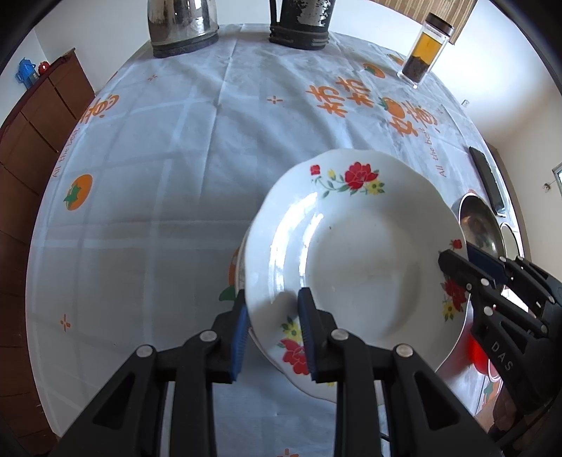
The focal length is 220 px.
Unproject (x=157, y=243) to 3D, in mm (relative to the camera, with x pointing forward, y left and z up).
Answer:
(182, 111, -3)

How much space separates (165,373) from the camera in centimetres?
6.2

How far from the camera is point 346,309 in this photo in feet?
0.45

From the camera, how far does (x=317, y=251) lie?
0.474 ft

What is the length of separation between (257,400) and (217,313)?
0.288 ft

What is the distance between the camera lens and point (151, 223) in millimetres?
187

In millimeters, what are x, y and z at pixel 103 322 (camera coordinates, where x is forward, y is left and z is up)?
(152, 171, -82)

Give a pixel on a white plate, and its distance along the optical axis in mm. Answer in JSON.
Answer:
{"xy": [362, 253], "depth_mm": 148}

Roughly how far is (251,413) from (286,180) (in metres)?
0.19

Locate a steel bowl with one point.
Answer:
[478,225]

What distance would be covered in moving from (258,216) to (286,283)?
0.04 m

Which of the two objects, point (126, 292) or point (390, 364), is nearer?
point (390, 364)

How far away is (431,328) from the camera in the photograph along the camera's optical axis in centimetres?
12.3

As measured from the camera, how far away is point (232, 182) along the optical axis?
0.677ft

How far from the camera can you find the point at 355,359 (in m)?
0.06

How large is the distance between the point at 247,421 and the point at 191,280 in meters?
0.14

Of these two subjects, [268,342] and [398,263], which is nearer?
[268,342]

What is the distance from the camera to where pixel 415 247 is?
15.0 cm

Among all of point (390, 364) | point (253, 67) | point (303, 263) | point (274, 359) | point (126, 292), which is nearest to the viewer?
point (390, 364)
